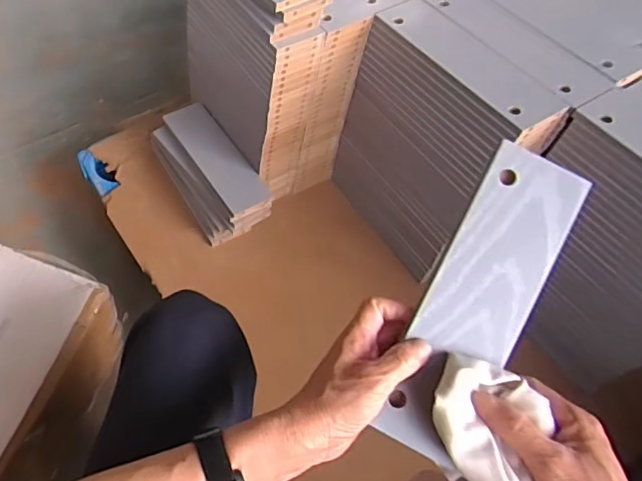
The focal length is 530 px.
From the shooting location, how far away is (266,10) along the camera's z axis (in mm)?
700

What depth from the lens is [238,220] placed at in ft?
2.97

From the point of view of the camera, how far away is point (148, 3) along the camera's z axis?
1.43 meters

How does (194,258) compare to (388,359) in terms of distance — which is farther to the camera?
(194,258)

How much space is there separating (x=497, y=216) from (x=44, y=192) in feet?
3.17

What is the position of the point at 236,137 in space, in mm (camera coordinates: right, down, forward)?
(-152, -183, 931)

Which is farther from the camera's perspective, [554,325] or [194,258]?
[194,258]

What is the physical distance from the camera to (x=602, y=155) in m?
0.71

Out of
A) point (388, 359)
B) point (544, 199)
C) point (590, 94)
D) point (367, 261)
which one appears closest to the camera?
point (388, 359)

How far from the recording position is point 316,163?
1019 millimetres

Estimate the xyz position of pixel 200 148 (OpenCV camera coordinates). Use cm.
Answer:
(-22.6, -17.3, 96.6)

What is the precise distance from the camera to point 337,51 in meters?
0.79

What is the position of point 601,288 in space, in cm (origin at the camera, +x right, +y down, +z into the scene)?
(35.5, 6.1, 80.1)

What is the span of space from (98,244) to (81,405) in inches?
14.55

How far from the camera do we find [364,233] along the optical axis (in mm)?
1024

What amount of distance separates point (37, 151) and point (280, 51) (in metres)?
0.75

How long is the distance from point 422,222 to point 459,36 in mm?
285

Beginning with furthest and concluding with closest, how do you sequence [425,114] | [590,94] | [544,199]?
[425,114]
[590,94]
[544,199]

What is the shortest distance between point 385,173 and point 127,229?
470 mm

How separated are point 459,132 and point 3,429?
72.5 centimetres

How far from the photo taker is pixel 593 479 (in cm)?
43.1

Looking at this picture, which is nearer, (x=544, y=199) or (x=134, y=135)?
(x=544, y=199)

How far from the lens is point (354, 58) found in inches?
32.67
